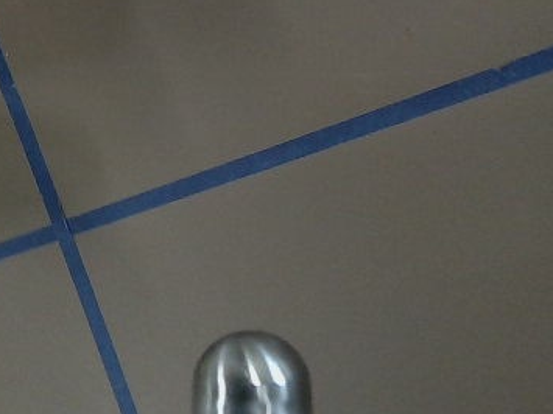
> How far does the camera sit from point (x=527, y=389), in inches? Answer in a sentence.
In this image, the depth of point (x=527, y=389) is roughly 13.7 in.
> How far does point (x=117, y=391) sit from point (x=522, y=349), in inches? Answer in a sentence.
Taking depth into account, point (x=522, y=349) and point (x=117, y=391) are 8.3 in apart.
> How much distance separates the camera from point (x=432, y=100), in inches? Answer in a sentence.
The distance from the camera to point (x=432, y=100) is 13.1 in.
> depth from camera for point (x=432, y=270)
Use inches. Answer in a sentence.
The distance from the camera to point (x=432, y=270) is 13.7 in.
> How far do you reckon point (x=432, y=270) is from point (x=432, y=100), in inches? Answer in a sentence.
The estimated distance from point (x=432, y=100) to point (x=432, y=270) is 3.1 in.
